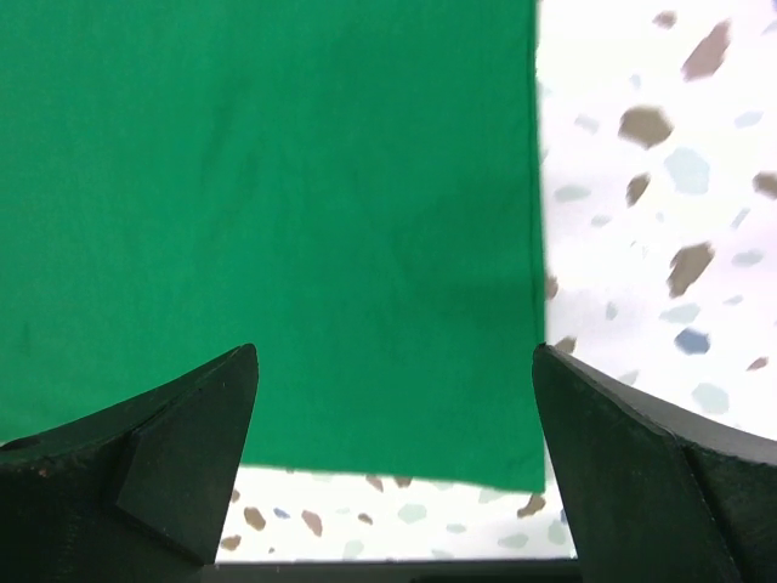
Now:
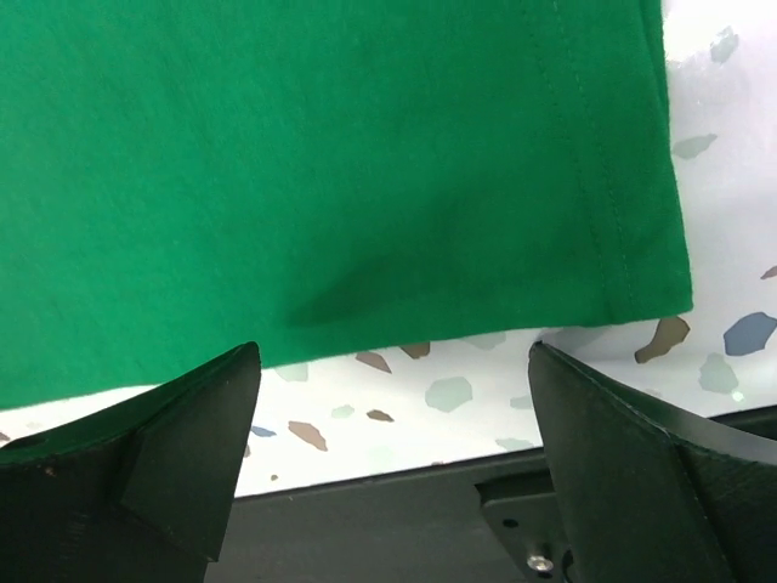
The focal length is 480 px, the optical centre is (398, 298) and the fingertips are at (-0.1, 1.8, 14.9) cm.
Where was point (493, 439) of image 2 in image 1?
[430, 548]
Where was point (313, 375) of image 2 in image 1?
[334, 481]
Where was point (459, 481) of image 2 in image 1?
[401, 574]
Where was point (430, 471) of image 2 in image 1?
[383, 566]
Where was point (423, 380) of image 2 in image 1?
[399, 501]
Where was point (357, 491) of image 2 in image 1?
[330, 571]
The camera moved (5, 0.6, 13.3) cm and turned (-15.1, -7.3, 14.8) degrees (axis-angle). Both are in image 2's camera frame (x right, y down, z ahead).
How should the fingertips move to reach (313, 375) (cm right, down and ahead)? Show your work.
Same point in image 1: (334, 481)
Lens distortion: small
Without the rotation = (334, 481) rotated by (15.1, 7.3, -14.8) degrees = (427, 349)
Shift in x = 427 − 313 = 114 px
Pixels from centre = 427 − 398 = 29 px
Depth = (focal length × move right − pixels from centre × move ahead) / shift = (480 × 5 − 29 × 13.3) / 114 = (2400 − 385.7) / 114 = 2014.3 / 114 = 17.7 cm
Right of the camera = (x − centre x) × depth / focal length = (313 − 398) × 17.7 / 480 = -3.1 cm
Down from the camera = (y − centre y) × depth / focal length = (375 − 298) × 17.7 / 480 = 2.8 cm
Offset = (right, down, depth) − fingertips = (-3.1, 2.8, 17.7) − (-0.1, 1.8, 14.9) = (-3.0, 1.0, 2.8) cm
Between the fingers? no
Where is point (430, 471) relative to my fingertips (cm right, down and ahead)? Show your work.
Same point in image 1: (383, 566)
Lens distortion: small
Without the rotation = (383, 566) rotated by (15.1, 7.3, -14.8) degrees = (490, 410)
Shift in y = 410 − 471 = -61 px
Pixels from centre = 410 − 298 = 112 px
Depth = (focal length × move down − pixels from centre × move ahead) / shift = (480 × 0.6 − 112 × 13.3) / (-61) = (288 − 1489.6) / (-61) = -1201.6 / (-61) = 19.7 cm
Right of the camera = (x − centre x) × depth / focal length = (430 − 398) × 19.7 / 480 = 1.3 cm
Down from the camera = (y − centre y) × depth / focal length = (471 − 298) × 19.7 / 480 = 7.1 cm
Offset = (right, down, depth) − fingertips = (1.3, 7.1, 19.7) − (-0.1, 1.8, 14.9) = (1.4, 5.3, 4.8) cm
Between the fingers? no
